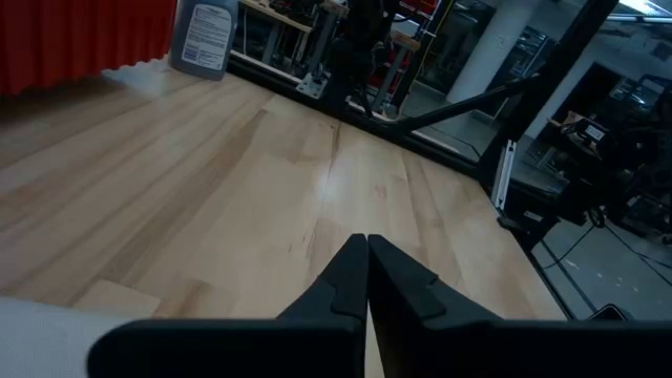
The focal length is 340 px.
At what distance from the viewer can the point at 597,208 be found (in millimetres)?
801

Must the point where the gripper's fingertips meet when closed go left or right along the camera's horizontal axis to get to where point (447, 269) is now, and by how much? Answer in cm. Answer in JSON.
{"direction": "right", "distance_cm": 11.9}

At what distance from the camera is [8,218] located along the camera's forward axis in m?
0.228

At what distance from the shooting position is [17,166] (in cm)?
26.8

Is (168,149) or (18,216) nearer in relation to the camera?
(18,216)

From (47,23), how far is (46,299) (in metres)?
0.255

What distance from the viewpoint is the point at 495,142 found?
71.9 cm

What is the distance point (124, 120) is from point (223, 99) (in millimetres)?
189

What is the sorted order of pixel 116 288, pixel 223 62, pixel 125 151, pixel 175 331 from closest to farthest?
pixel 175 331, pixel 116 288, pixel 125 151, pixel 223 62

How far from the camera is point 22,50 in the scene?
28.5 cm

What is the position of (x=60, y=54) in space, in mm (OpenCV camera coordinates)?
(-268, -133, 324)

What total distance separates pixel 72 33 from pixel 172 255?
0.250m

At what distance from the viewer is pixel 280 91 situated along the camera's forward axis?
2.264 feet

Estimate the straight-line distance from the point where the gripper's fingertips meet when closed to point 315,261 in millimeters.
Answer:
216

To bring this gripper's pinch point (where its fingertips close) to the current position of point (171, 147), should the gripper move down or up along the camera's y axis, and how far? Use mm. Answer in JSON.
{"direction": "up", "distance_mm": 69}

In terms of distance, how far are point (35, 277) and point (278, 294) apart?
0.506ft

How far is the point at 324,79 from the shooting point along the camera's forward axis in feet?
2.668

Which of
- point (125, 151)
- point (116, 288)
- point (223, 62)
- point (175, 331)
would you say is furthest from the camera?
point (223, 62)

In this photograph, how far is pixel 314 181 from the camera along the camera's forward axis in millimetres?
448

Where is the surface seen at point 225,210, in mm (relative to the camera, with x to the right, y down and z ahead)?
(-109, 18, 325)

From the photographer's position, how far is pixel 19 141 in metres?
0.292

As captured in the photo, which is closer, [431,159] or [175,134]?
[175,134]

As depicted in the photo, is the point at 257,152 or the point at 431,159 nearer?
the point at 257,152

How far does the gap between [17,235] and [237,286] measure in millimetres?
146

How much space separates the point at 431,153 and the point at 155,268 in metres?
0.608

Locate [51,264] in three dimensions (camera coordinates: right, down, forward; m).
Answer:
(-0.183, 0.046, 0.215)

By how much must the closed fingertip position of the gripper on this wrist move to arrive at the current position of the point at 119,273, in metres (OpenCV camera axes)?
(-0.158, 0.036, 0.118)
